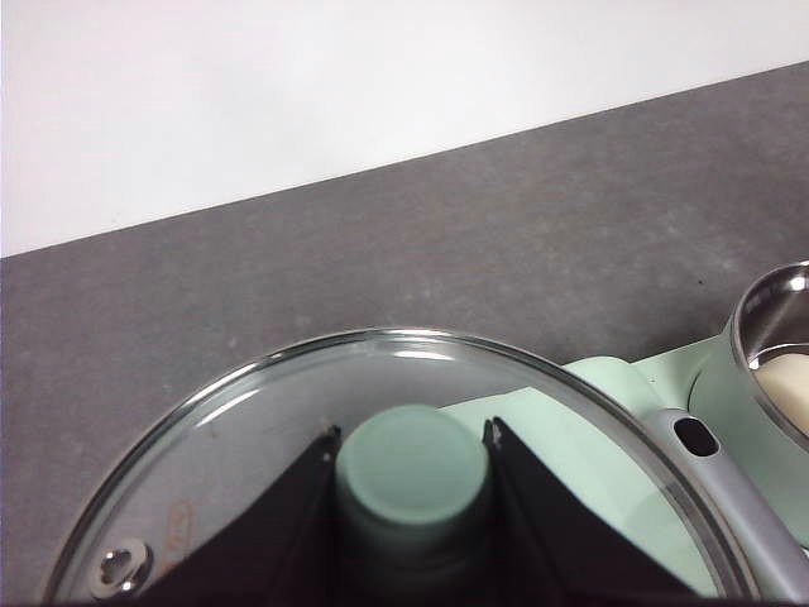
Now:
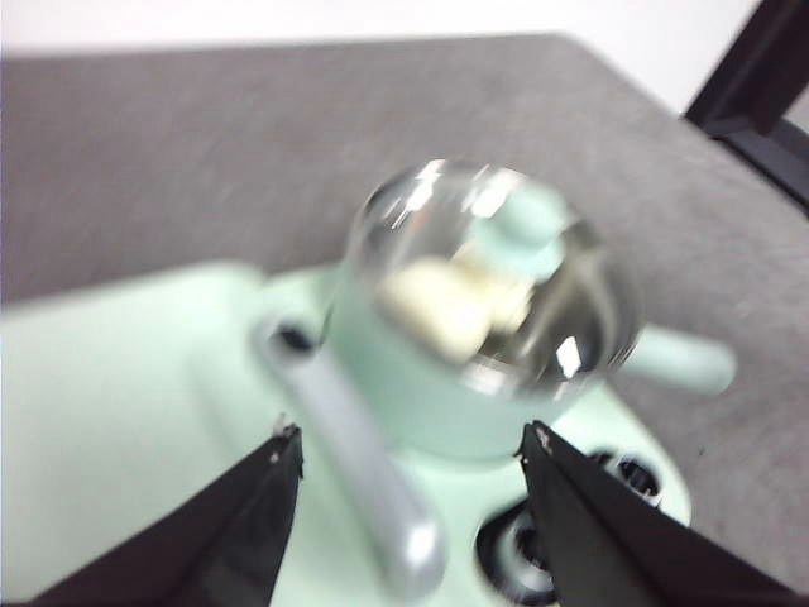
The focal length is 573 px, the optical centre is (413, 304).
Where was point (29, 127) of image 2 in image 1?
[413, 232]
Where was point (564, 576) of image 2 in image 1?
on the gripper
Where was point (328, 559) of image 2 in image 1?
out of view
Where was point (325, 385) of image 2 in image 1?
[735, 480]
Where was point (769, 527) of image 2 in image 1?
out of view
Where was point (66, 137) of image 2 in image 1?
[439, 237]
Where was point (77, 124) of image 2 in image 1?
[445, 225]
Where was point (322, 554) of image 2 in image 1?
out of view
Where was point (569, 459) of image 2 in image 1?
on the gripper
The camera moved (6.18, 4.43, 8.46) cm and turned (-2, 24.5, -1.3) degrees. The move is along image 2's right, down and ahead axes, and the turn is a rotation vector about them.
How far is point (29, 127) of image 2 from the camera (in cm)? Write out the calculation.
In image 1: (413, 232)
Lens distortion: small
Corrected for the turn = (413, 232) rotated by (2, -24.5, 1.3) degrees = (153, 200)
Parallax in x = 153 - 29 = 124 px
Pixels from centre = 153 - 413 = -260 px
Depth = (focal length · move right - pixels from centre · move ahead) / parallax = (573 · 6.18 - (-260) · 8.46) / 124 = (3541.14 - (-2199.6)) / 124 = 5740.74 / 124 = 46.3 cm
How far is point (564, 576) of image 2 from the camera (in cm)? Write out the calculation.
In image 1: it moves with the camera, so can't triangulate
Depth ≈ 9.8 cm
